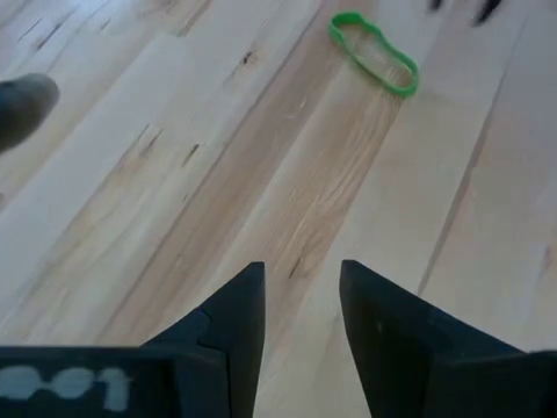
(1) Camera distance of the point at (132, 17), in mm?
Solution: 273 mm.
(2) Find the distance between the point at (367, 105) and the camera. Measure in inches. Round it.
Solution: 9 in.
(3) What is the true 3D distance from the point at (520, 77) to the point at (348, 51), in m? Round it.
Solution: 0.10 m.
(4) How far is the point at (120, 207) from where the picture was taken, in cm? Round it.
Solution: 20 cm.
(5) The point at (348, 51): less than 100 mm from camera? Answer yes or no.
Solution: No.
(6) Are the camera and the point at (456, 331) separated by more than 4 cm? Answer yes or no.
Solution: Yes.
